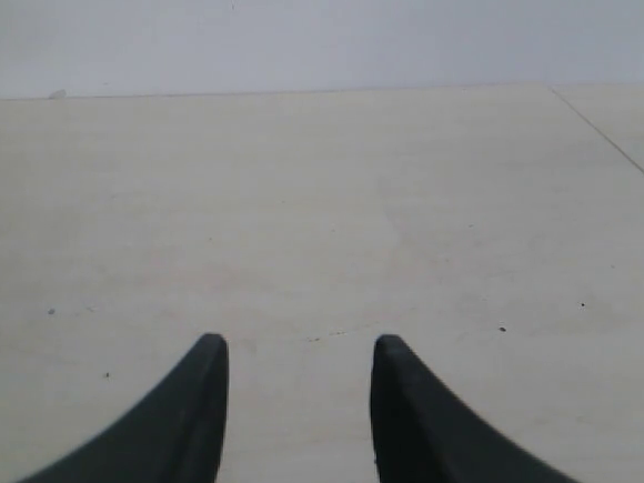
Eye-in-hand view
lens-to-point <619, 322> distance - 0.375 metres
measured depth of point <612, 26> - 0.691 metres
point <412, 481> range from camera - 0.089 metres
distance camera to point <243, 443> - 0.293 metres
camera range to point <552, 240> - 0.448 metres
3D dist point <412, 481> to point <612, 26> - 0.760 metres
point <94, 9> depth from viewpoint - 0.590 metres
